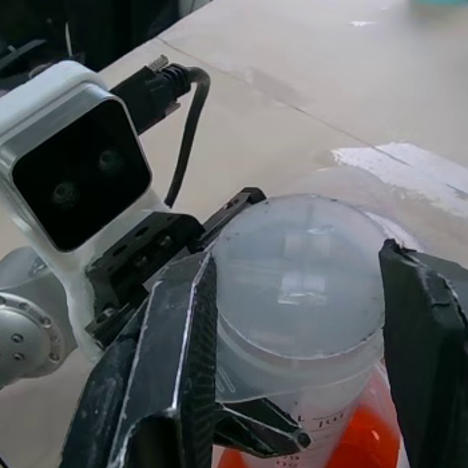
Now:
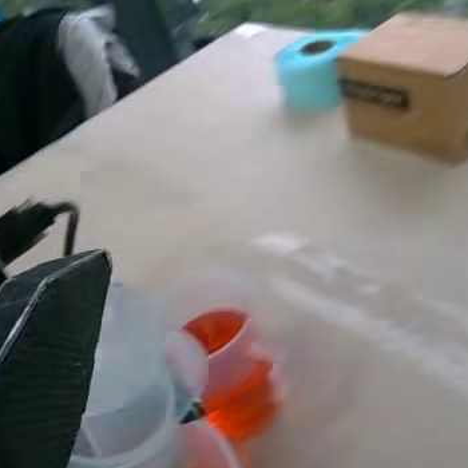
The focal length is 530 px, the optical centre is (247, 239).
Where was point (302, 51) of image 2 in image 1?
out of view
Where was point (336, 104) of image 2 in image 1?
out of view
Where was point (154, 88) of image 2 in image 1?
out of view
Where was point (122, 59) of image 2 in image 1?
out of view
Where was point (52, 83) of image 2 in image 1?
out of view
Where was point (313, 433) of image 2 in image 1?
hidden
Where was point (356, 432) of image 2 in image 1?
out of view
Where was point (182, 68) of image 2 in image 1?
out of view
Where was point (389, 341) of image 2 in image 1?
out of view
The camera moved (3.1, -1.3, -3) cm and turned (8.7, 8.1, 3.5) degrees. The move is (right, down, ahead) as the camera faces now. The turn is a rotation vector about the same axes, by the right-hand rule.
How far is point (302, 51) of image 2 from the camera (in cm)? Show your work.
In image 1: out of view, so can't triangulate
Estimated depth ≈ 59.5 cm
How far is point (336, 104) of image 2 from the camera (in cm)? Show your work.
In image 1: out of view, so can't triangulate
Estimated depth ≈ 57.8 cm
